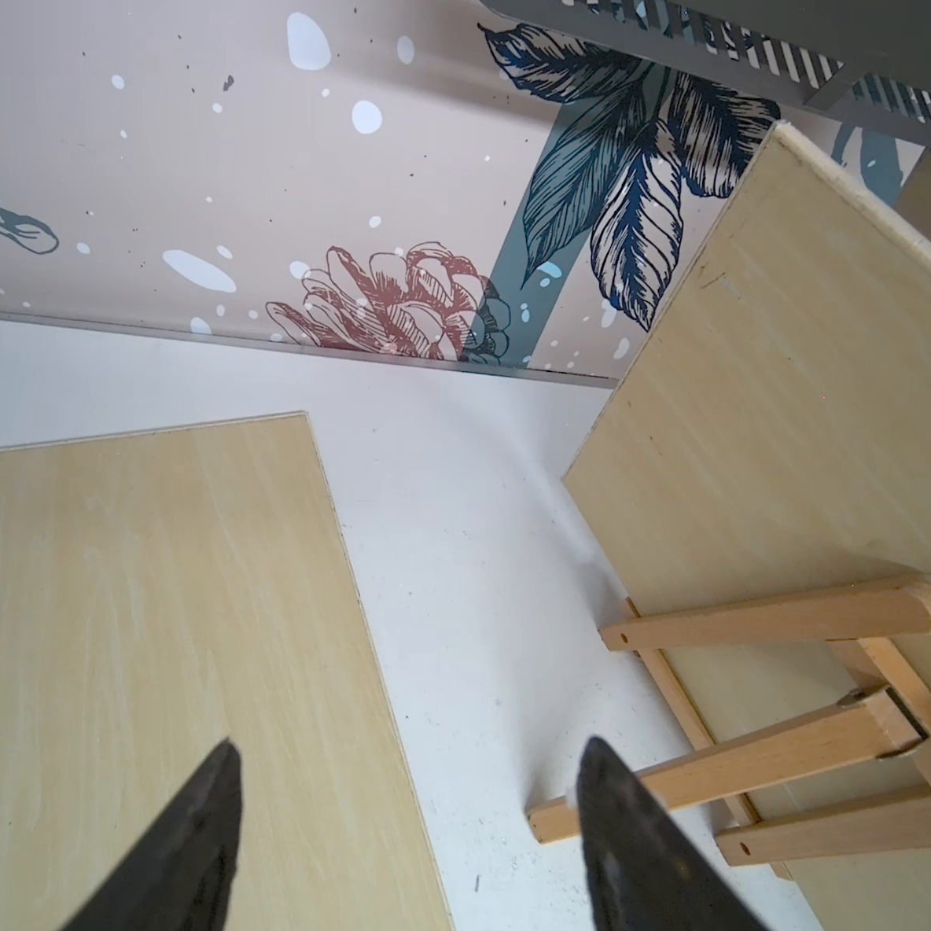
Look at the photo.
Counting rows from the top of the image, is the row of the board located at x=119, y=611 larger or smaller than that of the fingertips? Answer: Smaller
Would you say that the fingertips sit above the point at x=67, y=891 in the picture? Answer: Yes
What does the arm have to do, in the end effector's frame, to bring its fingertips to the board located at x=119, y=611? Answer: Left: 19.7 centimetres, down: 16.3 centimetres, forward: 22.0 centimetres
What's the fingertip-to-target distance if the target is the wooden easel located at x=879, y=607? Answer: Approx. 22.9 centimetres
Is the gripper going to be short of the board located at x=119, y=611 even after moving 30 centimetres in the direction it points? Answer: No
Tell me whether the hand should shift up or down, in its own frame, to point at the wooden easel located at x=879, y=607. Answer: Down
